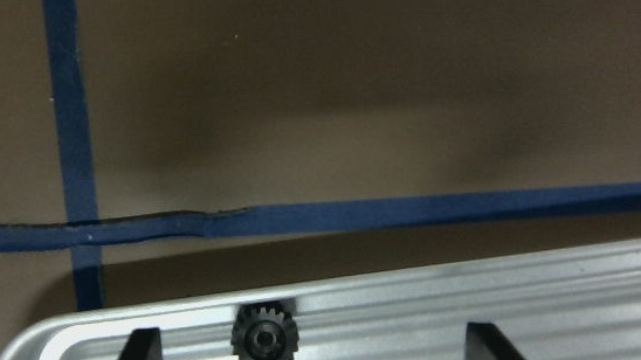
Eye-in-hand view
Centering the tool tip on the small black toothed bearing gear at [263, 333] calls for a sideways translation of 0.014m left.
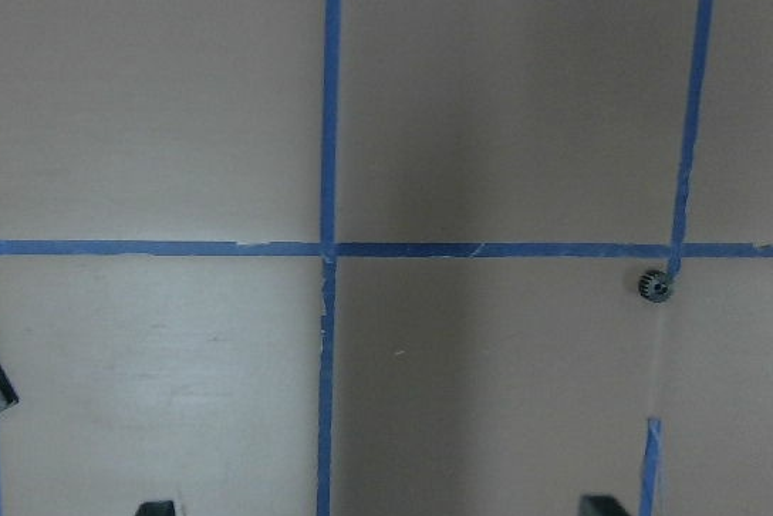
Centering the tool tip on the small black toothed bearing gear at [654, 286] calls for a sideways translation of 0.216m right.
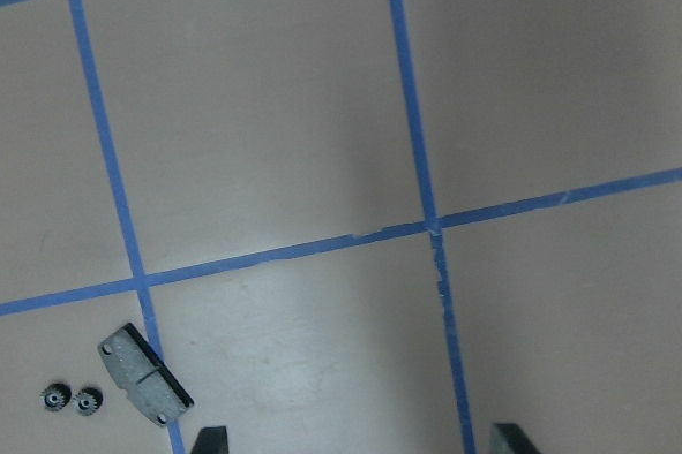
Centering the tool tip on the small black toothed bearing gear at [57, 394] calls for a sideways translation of 0.232m left.
